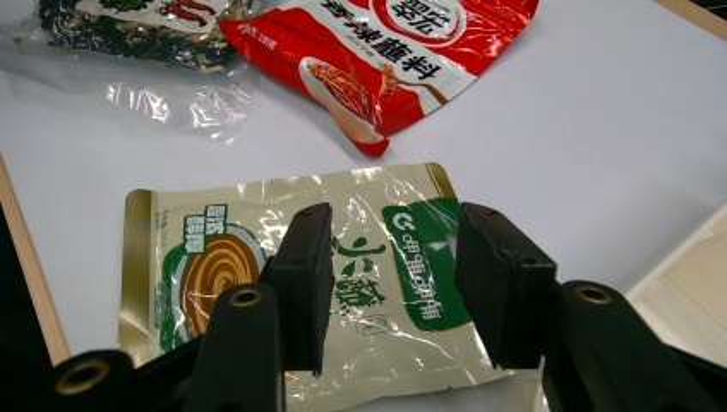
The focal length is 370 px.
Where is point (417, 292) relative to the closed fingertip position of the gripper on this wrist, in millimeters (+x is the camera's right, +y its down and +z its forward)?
(19, 35, 78)

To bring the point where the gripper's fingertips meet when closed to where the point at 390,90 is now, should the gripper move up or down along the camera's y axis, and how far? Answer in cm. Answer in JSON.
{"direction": "up", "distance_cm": 8.5}

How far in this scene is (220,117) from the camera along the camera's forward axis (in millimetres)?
243

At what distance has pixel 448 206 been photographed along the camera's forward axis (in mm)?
217

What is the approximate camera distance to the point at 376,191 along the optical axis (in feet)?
0.732

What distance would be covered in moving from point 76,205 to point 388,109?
0.625 ft

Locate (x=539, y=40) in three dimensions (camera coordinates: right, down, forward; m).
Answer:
(0.144, -0.136, 0.301)

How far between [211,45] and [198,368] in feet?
0.868

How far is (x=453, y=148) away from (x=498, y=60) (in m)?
0.099

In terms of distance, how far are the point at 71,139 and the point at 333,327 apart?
20.3 centimetres

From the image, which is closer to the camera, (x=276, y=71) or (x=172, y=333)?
(x=172, y=333)

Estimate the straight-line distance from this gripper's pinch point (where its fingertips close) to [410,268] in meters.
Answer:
0.089

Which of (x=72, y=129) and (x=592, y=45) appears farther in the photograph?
(x=592, y=45)

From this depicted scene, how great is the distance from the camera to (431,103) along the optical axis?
255mm

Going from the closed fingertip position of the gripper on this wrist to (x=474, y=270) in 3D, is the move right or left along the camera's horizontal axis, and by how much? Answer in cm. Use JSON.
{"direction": "right", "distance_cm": 1.8}

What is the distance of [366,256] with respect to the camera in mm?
201

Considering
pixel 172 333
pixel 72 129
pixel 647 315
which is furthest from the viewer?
pixel 72 129

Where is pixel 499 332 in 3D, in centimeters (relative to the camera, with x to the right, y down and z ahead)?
(2.8, 2.5, 7.6)

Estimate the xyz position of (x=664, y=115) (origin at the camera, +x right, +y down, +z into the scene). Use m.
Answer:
(0.217, -0.066, 0.265)

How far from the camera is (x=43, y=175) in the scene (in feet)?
0.718

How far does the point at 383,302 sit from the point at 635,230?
15.7 cm

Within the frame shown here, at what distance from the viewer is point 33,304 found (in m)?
0.187

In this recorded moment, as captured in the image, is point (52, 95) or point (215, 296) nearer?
point (215, 296)

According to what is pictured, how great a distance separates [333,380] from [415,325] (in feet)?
0.153

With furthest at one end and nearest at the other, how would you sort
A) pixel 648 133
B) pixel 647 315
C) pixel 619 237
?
1. pixel 648 133
2. pixel 619 237
3. pixel 647 315

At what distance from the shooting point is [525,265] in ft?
0.230

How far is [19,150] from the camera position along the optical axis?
22.6cm
